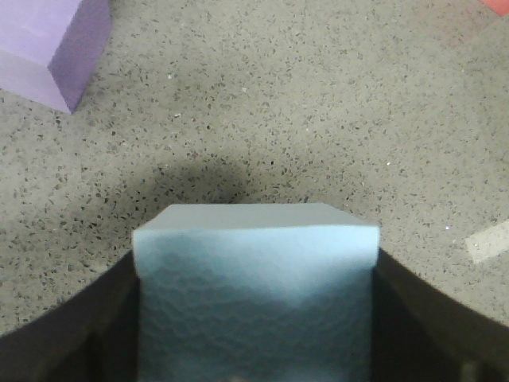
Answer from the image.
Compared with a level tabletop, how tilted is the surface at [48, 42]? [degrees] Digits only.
2

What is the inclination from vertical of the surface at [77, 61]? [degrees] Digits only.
1

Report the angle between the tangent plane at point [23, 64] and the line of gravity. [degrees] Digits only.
0

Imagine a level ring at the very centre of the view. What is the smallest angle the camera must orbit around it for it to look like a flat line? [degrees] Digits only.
72

